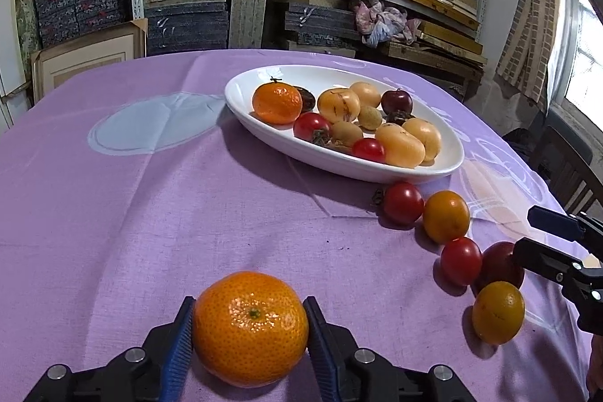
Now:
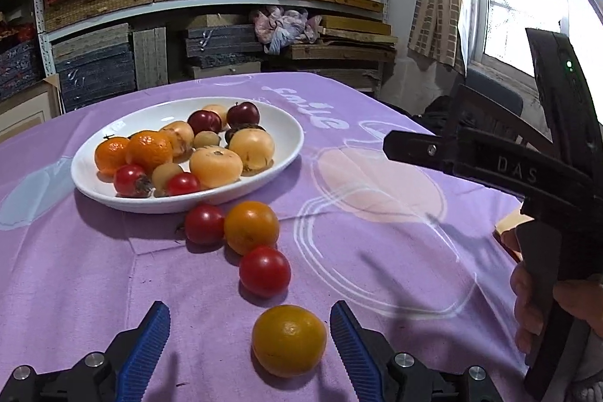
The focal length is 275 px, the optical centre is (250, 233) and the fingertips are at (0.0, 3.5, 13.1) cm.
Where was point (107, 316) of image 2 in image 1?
[304, 281]
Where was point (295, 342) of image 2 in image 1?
[510, 312]
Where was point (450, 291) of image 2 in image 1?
[554, 311]
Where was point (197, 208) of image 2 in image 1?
[399, 184]
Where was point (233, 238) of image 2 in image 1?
[441, 224]
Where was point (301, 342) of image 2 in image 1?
[513, 313]
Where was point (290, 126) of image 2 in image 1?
[442, 127]
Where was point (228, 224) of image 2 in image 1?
[435, 208]
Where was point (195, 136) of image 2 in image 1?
[362, 109]
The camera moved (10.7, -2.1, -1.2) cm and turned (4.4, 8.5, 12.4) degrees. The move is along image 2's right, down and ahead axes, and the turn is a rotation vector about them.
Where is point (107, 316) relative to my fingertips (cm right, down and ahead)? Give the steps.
In image 1: (304, 281)
Lens distortion: too large to triangulate
Estimated depth ≈ 15.7 cm
Right of the camera ≈ -9.4 cm
Down from the camera ≈ 5.4 cm
Offset = (right, down, depth) - fingertips = (-9.4, 5.4, 15.7) - (0.0, 3.5, 13.1) = (-9.4, 1.9, 2.6) cm
If I closed now, would that point be between the fingertips? no
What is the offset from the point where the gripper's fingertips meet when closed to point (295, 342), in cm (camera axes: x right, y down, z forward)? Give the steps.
In image 1: (510, 312)
Lens distortion: too large to triangulate
Estimated depth ≈ 11.5 cm
Right of the camera ≈ 2.0 cm
Down from the camera ≈ 4.8 cm
Offset = (right, down, depth) - fingertips = (2.0, 4.8, 11.5) - (0.0, 3.5, 13.1) = (2.0, 1.3, -1.6) cm
If I closed now, would that point be between the fingertips? yes
